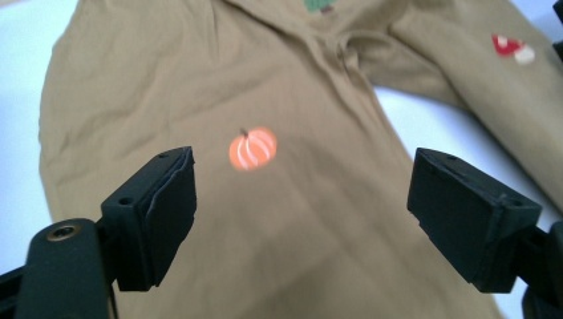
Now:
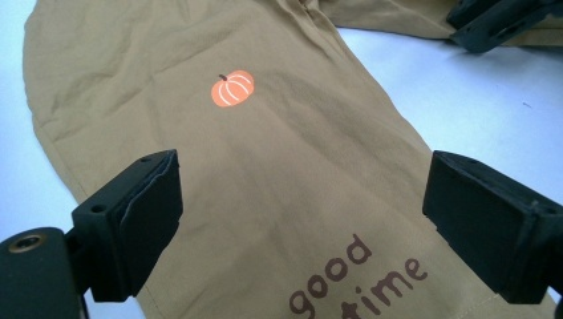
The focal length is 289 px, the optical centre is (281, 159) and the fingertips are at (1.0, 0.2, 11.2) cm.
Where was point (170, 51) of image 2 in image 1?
[192, 96]
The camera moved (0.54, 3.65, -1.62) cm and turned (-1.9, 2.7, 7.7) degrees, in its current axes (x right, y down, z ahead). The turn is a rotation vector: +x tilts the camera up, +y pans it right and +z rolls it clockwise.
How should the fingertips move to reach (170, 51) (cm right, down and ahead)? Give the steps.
Match in image 1: (192, 96)
Lens distortion: small
Without the rotation = (192, 96) rotated by (1.9, -2.7, -7.7) degrees = (168, 99)
Disparity in y = 99 - 51 = 48 px
Pixels from centre = 99 - 159 = -60 px
Depth = (focal length * move down - pixels from centre * move ahead) / disparity = (289 * 3.65 - (-60) * (-1.62)) / 48 = (1054.85 - 97.2) / 48 = 957.65 / 48 = 20.0 cm
Right of the camera = (x - centre x) * depth / focal length = (170 - 281) * 20.0 / 289 = -7.7 cm
Down from the camera = (y - centre y) * depth / focal length = (51 - 159) * 20.0 / 289 = -7.5 cm
Offset = (right, down, depth) - fingertips = (-7.7, -7.5, 20.0) - (1.0, 0.2, 11.2) = (-8.7, -7.7, 8.8) cm
Between the fingers? no
